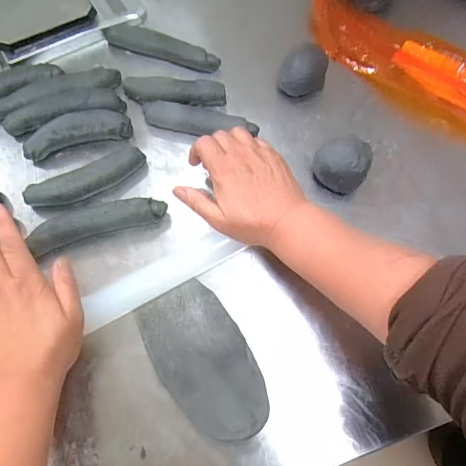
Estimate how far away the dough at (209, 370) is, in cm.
39.0
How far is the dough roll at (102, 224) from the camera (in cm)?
43.6
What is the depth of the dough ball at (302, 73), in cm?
51.1
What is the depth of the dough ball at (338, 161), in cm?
45.7
